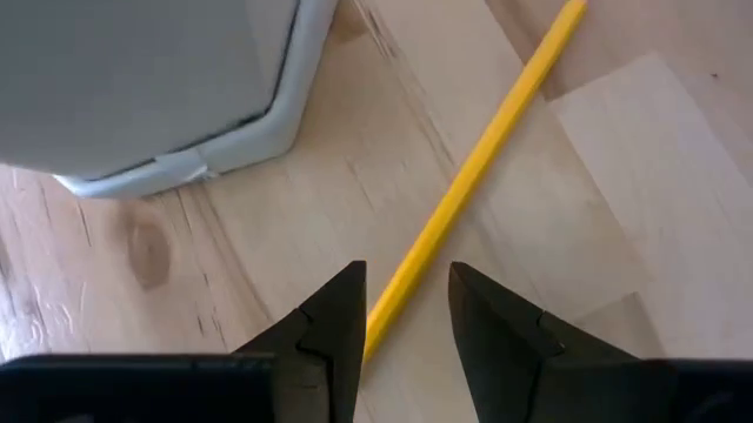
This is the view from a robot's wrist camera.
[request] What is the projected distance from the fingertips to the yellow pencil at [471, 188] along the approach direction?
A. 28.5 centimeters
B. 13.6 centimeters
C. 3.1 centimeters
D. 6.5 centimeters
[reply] C
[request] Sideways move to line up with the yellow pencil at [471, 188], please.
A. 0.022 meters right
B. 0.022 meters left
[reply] A
